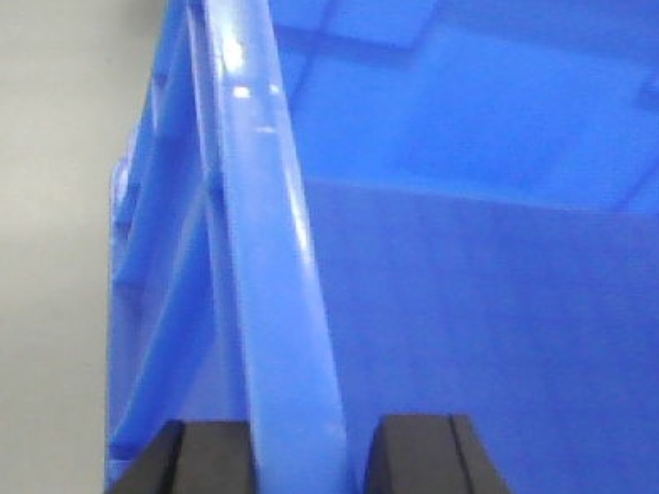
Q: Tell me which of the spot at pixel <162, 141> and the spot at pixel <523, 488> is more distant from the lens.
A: spot at pixel <523, 488>
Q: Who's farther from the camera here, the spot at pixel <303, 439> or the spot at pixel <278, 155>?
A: spot at pixel <278, 155>
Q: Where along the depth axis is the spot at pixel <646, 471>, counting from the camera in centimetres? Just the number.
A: 35.9
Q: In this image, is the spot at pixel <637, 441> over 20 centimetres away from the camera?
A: Yes
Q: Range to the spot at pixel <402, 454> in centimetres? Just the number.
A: 10.2
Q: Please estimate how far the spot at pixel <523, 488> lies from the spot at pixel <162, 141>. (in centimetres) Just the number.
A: 21.3
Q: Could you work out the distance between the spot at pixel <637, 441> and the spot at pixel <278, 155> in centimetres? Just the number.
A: 29.4
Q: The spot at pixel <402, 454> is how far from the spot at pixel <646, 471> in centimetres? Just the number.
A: 29.5
